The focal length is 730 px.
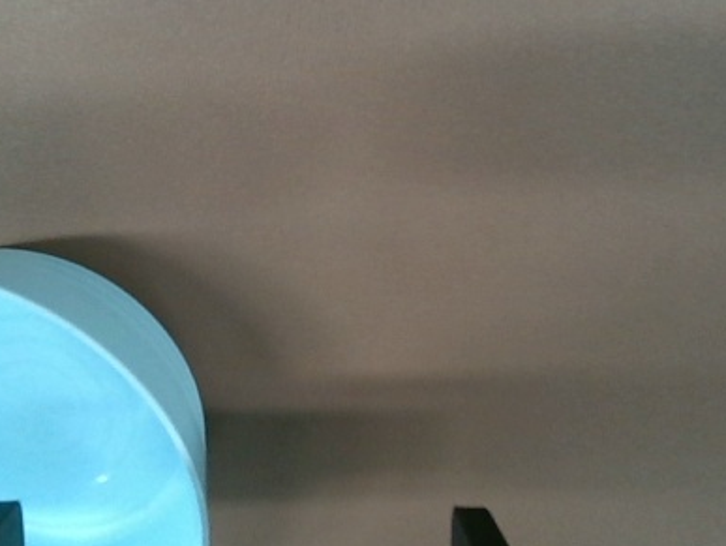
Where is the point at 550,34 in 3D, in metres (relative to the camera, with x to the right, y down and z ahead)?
(0.041, -0.052, 0.162)

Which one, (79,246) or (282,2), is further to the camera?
(79,246)

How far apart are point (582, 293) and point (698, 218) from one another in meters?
0.031

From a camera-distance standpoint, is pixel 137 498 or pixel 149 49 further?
pixel 137 498

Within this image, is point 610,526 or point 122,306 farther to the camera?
point 610,526

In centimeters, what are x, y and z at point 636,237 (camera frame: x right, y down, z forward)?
(6.5, -0.9, 17.9)

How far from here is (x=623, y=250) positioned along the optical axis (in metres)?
0.180

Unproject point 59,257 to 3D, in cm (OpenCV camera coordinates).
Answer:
(-7.9, -0.4, 18.2)

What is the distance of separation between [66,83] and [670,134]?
0.461 ft

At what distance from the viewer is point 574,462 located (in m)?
0.202

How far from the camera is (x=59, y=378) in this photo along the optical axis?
0.194 metres

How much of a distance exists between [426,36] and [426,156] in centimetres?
2.7

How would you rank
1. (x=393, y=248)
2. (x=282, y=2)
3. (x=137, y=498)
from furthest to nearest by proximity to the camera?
(x=137, y=498) → (x=393, y=248) → (x=282, y=2)

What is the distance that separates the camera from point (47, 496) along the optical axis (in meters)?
0.209

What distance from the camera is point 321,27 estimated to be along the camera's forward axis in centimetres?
16.2

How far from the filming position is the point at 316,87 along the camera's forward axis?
166 millimetres

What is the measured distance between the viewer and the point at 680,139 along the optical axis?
0.559 feet

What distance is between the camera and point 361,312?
18.7cm

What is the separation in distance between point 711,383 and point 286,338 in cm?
10.9

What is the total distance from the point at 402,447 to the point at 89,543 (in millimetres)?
98

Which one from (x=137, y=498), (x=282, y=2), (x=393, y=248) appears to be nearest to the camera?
(x=282, y=2)

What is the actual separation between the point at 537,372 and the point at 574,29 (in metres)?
0.085

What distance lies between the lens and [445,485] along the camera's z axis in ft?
0.674
